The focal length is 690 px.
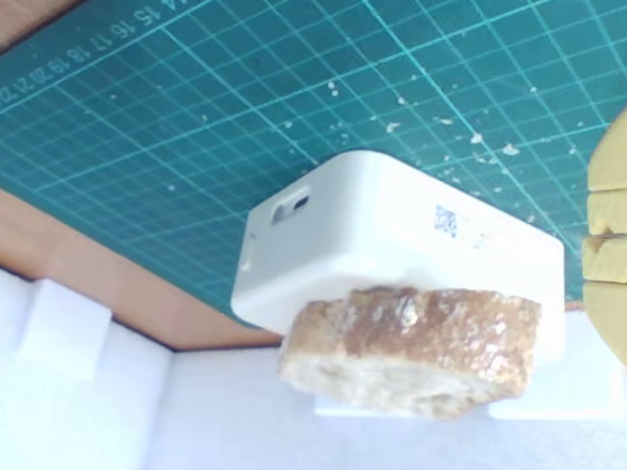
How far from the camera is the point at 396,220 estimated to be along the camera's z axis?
317mm

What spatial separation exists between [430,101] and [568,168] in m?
0.07

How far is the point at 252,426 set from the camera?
584mm

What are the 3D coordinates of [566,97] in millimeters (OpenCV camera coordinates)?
(94, -52, 281)

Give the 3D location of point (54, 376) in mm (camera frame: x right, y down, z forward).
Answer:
(-223, 124, 568)

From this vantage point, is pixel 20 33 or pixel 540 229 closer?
pixel 20 33

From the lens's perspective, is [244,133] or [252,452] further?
[252,452]

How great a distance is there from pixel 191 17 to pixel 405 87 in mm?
90

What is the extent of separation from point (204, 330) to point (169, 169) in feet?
0.91

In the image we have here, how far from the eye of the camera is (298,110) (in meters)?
0.31

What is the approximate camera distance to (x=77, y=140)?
0.35 m

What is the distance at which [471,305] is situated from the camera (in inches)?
10.71

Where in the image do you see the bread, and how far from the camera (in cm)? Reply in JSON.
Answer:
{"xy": [411, 350], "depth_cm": 27.7}

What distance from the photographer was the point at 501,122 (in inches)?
11.74

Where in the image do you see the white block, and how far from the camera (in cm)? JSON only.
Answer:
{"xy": [372, 240], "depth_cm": 30.6}

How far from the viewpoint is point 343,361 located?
12.32 inches

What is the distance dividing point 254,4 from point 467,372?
0.16 metres

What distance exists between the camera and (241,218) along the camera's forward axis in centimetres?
40.7

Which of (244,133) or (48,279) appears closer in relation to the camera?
(244,133)
